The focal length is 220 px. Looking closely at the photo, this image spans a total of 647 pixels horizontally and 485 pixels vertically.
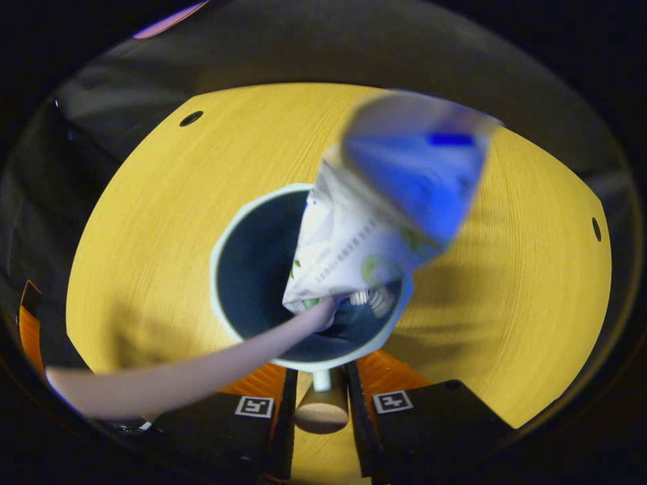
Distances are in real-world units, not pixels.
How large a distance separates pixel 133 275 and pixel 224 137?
0.972ft

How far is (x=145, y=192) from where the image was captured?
277 millimetres

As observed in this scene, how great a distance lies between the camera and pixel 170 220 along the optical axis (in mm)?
252

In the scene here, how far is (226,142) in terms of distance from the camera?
0.289 metres

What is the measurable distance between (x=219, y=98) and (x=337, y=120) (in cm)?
30.6

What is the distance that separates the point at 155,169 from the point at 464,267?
511mm

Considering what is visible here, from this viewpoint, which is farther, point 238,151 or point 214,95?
point 214,95

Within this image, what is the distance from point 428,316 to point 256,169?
28.5 centimetres

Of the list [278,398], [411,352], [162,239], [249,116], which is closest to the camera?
[278,398]

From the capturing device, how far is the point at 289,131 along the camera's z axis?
0.919 feet

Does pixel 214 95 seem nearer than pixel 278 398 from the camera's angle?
No

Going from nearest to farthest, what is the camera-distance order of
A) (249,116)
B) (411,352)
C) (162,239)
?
(411,352)
(162,239)
(249,116)

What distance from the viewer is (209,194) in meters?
0.259

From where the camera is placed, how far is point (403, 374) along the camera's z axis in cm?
8.1

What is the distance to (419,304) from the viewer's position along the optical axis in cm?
19.2

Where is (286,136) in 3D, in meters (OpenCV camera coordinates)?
(-0.053, -0.176, 0.277)

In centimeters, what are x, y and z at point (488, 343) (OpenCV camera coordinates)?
(19.1, 12.9, 16.7)

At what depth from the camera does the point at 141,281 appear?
22.9cm

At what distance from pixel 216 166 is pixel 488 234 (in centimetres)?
38.2

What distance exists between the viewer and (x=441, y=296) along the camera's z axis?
192mm

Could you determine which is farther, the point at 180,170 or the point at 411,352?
the point at 180,170

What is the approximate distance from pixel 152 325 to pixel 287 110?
43.3cm

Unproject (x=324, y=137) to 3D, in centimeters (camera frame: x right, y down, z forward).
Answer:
(0.2, -16.7, 26.8)
